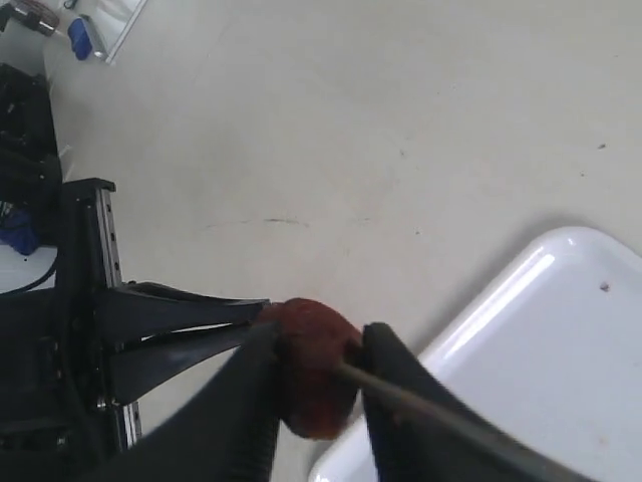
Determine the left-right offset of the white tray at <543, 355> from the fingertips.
Close to 4.8 in to the right.
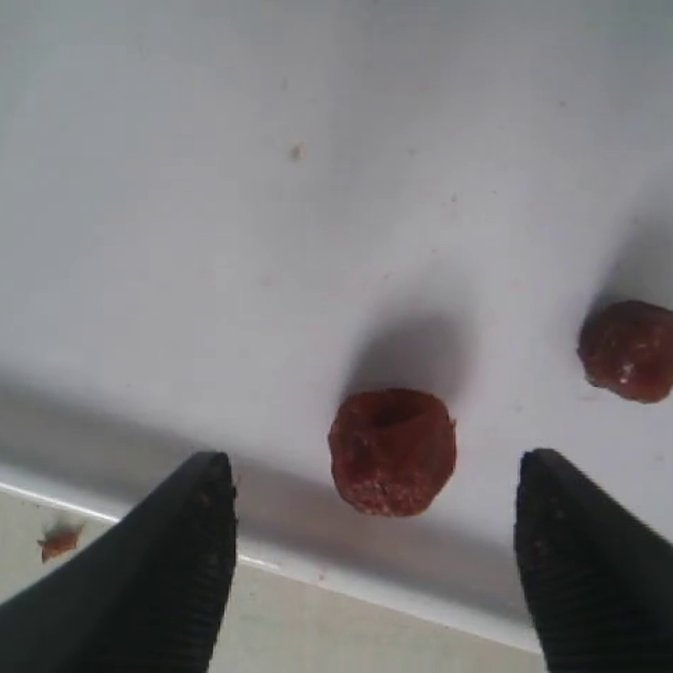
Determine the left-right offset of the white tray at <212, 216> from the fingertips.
Close to 1.4 in to the left.
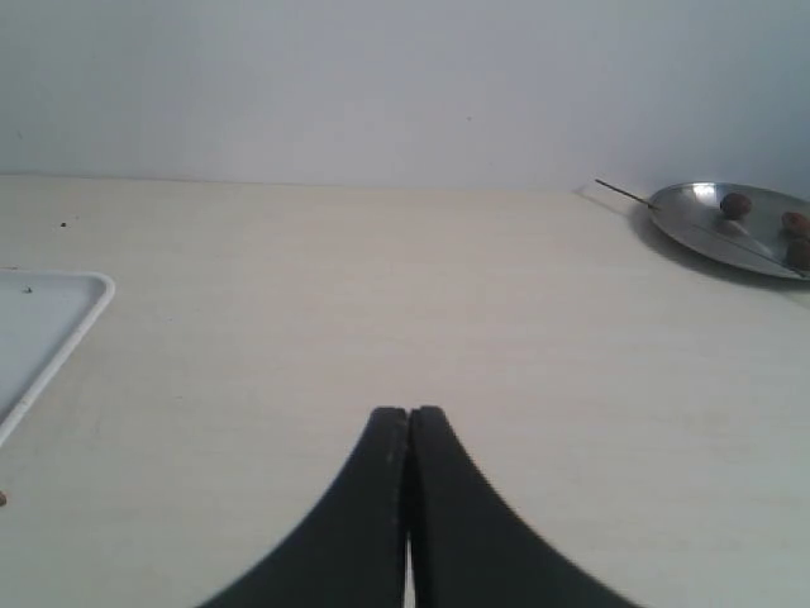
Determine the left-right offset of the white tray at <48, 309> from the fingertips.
Close to 9.9 in to the left.
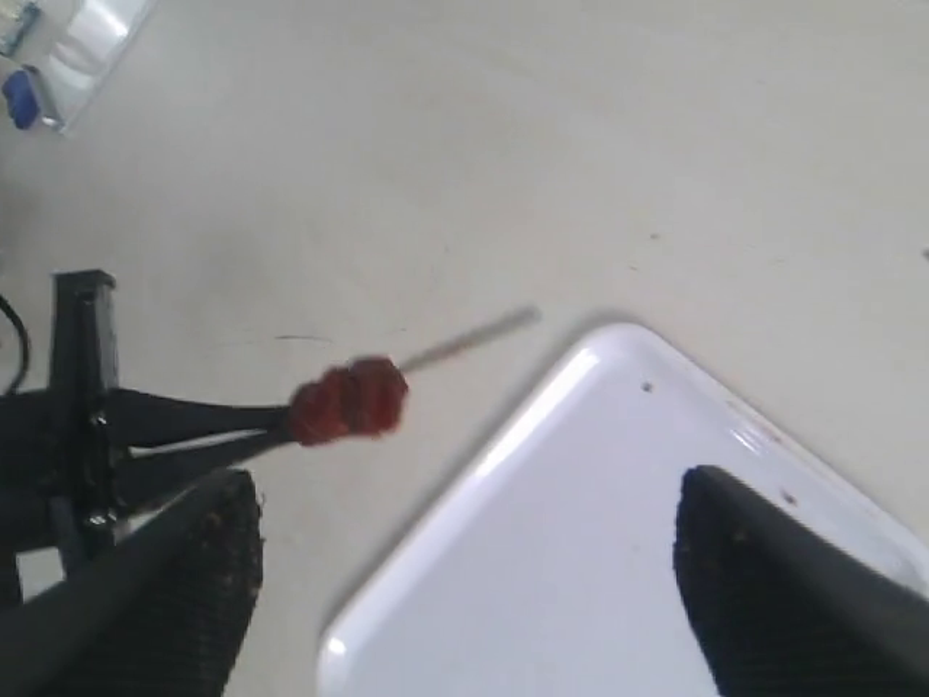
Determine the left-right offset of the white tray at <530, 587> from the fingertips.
Close to 1.3 in to the right.
